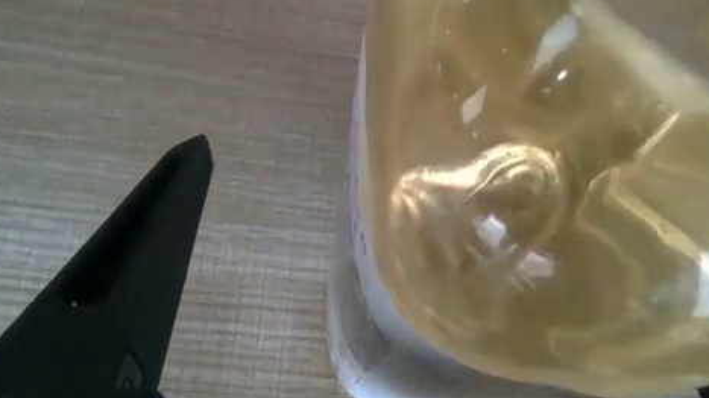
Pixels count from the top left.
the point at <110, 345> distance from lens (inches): 2.9
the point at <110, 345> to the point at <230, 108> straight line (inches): 5.4
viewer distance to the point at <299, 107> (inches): 8.0
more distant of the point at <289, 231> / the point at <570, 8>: point at <570, 8>
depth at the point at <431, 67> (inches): 8.8
